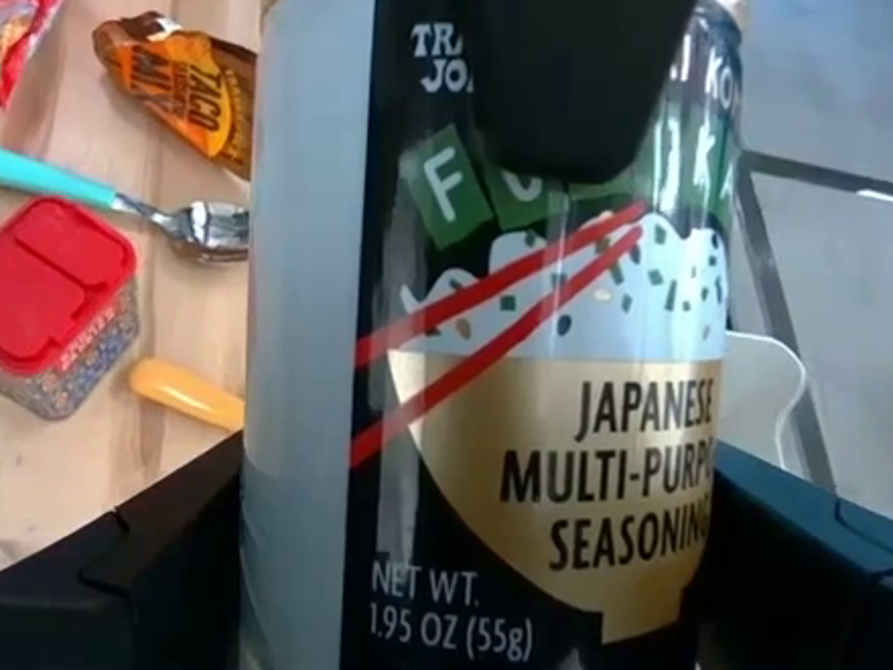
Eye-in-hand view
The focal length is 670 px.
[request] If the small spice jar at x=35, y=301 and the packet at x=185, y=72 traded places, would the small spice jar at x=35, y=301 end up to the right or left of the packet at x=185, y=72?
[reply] right
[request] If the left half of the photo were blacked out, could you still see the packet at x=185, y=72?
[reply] no
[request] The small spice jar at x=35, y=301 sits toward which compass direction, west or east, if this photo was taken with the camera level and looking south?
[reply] east
